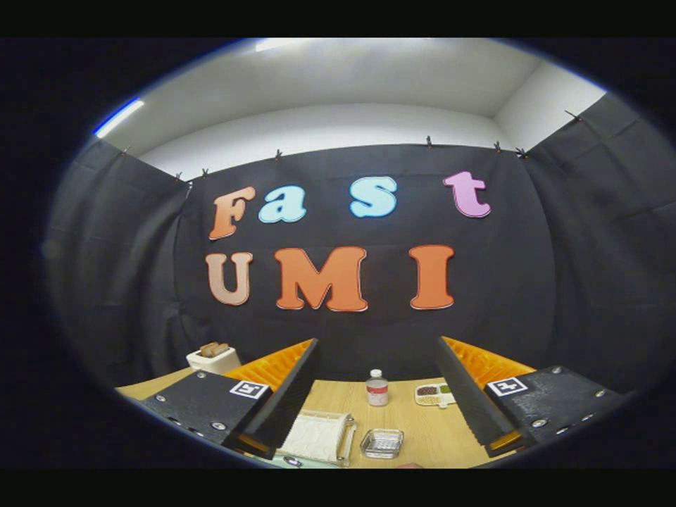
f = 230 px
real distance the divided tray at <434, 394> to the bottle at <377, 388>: 10.3 in.
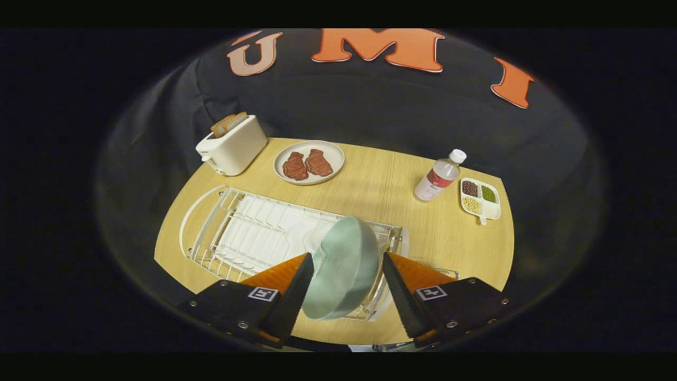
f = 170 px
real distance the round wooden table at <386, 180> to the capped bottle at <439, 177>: 6.2 in.
